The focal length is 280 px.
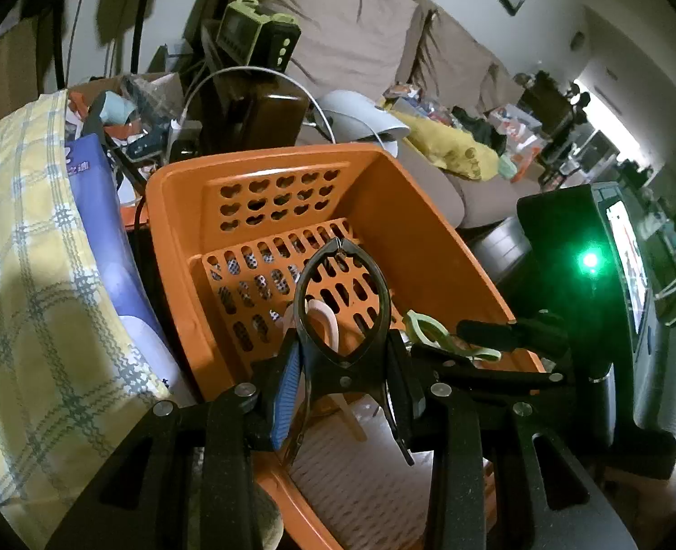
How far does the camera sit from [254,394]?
0.254 feet

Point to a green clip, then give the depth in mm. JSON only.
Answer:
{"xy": [428, 334], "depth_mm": 199}

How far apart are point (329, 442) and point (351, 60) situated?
0.80m

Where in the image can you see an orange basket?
[172,209]

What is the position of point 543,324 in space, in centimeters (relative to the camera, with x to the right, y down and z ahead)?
(13.3, 3.4, 14.3)

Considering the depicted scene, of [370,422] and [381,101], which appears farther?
[381,101]

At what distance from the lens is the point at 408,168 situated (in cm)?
62.6

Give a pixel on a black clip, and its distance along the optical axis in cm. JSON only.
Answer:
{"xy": [344, 291], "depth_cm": 26.3}

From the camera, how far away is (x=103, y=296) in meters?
0.09

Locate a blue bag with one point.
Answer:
[100, 191]

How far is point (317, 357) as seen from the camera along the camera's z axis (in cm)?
10.9

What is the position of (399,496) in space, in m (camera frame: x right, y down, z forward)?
(0.043, 0.159, 0.150)

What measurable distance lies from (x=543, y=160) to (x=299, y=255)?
188.5 centimetres

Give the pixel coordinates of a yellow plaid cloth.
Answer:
[37, 268]

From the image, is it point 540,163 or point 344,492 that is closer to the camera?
point 344,492

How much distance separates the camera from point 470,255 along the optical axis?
23.1 cm

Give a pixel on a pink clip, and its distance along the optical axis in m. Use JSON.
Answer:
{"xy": [328, 322], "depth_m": 0.212}

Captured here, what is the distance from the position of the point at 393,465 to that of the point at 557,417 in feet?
0.45

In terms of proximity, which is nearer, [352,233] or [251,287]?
[251,287]

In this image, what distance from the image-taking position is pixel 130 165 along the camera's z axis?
32.0 centimetres

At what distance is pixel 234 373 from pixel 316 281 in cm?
11.3

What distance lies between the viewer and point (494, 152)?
2.331ft

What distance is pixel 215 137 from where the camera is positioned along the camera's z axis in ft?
1.03
